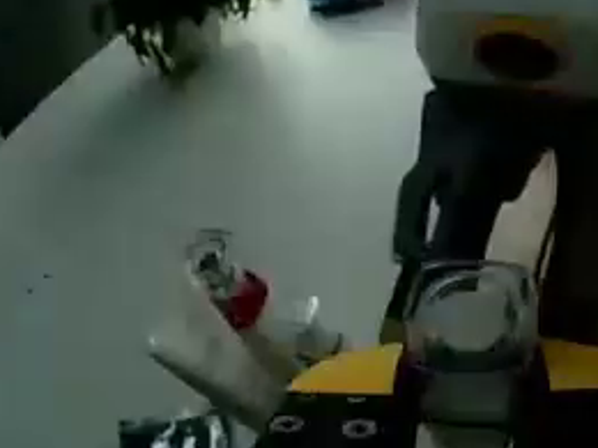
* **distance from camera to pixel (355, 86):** 742 millimetres
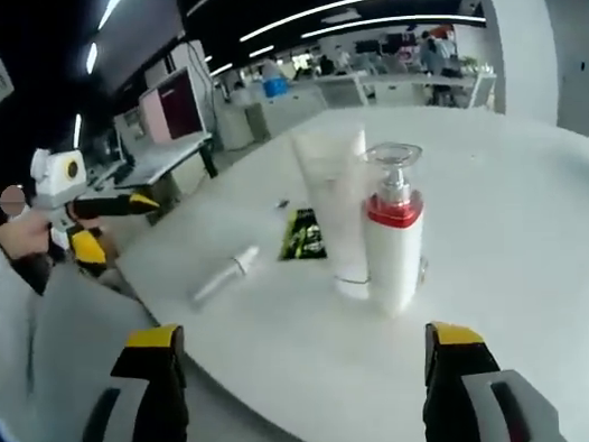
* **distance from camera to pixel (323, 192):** 187 millimetres
